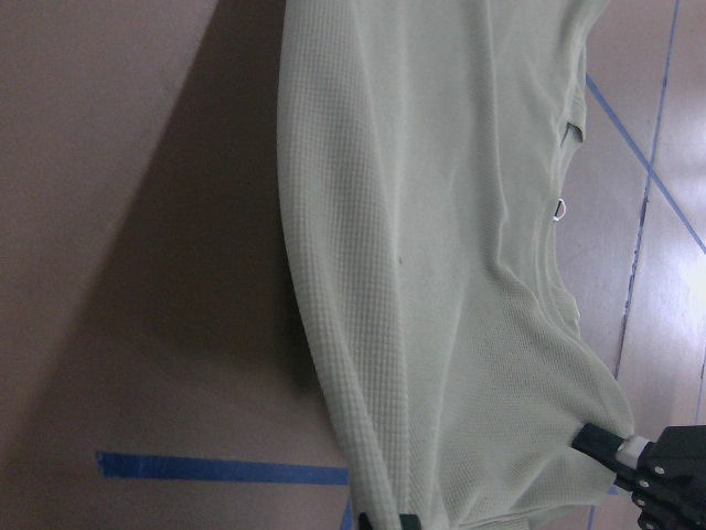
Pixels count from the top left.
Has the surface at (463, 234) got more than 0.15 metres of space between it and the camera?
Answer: Yes.
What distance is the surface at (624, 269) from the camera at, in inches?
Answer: About 23.3 inches.
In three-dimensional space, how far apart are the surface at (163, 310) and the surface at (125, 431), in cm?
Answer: About 5.2 centimetres.
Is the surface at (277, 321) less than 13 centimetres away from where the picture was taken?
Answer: No.
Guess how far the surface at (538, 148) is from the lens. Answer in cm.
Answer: About 42.6 centimetres.
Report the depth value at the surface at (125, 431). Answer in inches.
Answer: About 8.4 inches.
